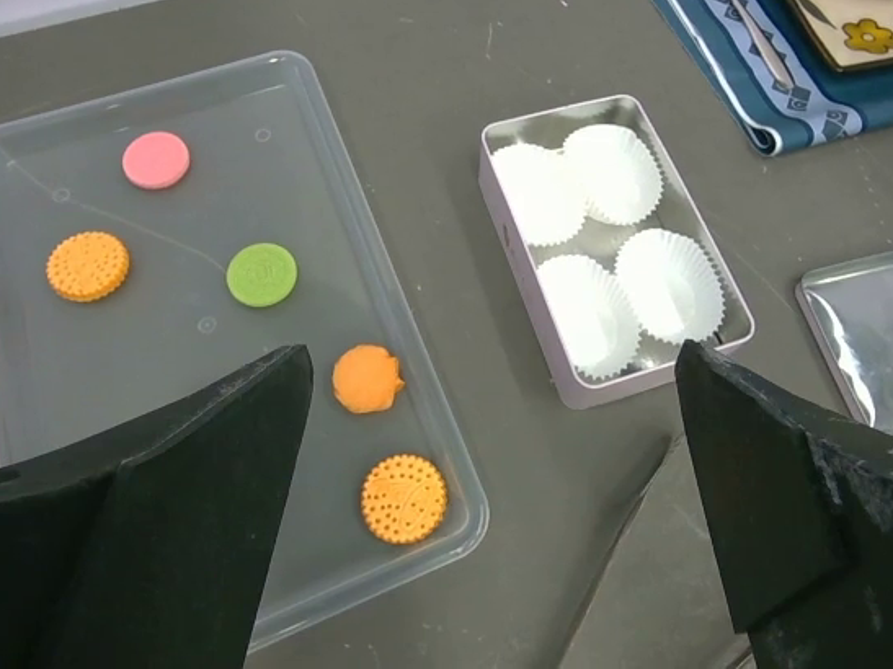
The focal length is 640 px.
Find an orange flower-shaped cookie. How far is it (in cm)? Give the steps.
Position in the image: (368, 382)
Edge pixels: (333, 378), (400, 378)
Apparent span = 400 - 333 = 67 px
Real span ≈ 3.9 cm
Depth = focal length × real span / apparent span = 640 × 3.9 / 67 = 37.3 cm
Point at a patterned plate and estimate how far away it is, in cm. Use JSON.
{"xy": [864, 28], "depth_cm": 53.2}
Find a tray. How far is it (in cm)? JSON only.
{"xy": [74, 371], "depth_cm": 38.9}
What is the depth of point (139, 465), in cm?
8.1
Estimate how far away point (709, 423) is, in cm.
12.7
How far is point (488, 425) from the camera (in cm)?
38.9
